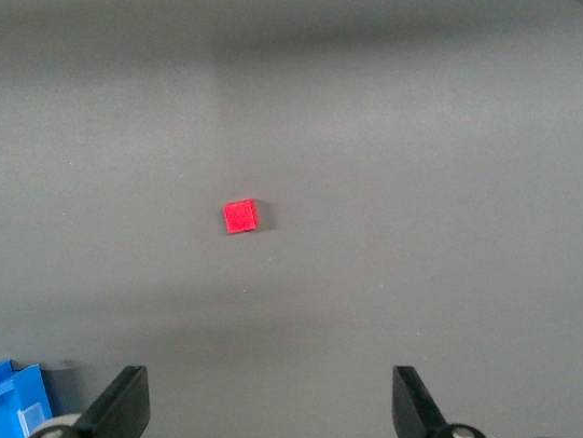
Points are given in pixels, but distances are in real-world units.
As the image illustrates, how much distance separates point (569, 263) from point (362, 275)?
28.2 cm

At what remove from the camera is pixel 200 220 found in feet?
1.892

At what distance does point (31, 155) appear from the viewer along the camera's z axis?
577mm

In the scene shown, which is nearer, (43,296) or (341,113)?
(341,113)

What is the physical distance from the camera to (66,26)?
55.7cm

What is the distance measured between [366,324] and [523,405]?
0.257m

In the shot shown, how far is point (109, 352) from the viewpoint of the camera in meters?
0.602

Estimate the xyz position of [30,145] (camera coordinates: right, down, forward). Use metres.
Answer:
(-0.361, -0.102, 0.575)

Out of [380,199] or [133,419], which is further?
[380,199]

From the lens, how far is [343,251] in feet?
1.884

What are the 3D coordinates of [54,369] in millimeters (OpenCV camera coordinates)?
(-354, 225, 608)

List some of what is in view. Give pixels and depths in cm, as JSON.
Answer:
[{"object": "red cube", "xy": [241, 216], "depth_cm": 56.8}]

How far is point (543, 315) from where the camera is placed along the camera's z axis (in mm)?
573

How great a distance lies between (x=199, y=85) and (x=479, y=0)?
0.373 metres

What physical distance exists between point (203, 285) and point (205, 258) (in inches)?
1.54

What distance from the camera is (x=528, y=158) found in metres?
0.551

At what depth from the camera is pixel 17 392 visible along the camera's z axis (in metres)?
0.541

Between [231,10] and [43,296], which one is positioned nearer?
[231,10]
